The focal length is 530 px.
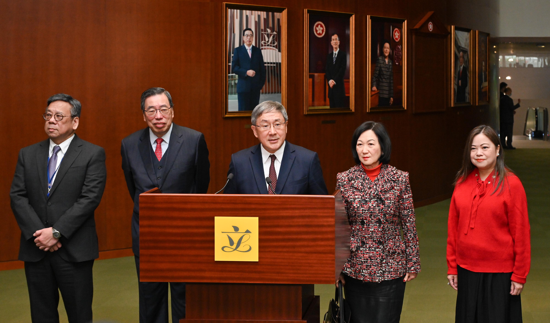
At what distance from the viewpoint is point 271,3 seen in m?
6.50

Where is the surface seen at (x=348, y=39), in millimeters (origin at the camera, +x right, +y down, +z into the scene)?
(1020, -1682, 7383)

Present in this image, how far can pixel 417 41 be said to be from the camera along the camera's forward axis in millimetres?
8508

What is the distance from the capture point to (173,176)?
321 cm

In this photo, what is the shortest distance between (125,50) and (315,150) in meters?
2.71

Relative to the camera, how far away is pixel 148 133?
331cm

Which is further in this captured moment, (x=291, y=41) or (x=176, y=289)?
(x=291, y=41)

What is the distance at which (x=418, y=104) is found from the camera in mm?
8586

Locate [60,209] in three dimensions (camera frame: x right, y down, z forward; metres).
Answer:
(-1.27, 0.28, 3.16)

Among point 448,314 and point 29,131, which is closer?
point 448,314

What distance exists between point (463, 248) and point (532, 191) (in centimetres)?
824

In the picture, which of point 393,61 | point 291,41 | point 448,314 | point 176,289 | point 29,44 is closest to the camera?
point 176,289

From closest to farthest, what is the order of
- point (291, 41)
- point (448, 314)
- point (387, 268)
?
point (387, 268) < point (448, 314) < point (291, 41)

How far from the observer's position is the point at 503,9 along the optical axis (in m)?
13.4

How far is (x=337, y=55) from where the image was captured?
7246 mm

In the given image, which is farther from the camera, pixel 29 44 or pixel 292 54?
pixel 292 54

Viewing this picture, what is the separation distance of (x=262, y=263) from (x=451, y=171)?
27.6ft

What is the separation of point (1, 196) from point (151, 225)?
4.21 m

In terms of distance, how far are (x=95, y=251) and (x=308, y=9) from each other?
4611mm

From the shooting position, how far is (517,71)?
74.3ft

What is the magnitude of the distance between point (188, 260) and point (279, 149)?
94cm

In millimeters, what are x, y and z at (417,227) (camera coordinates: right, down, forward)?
(1993, 917, 7430)

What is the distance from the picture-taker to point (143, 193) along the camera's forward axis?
2.07 m
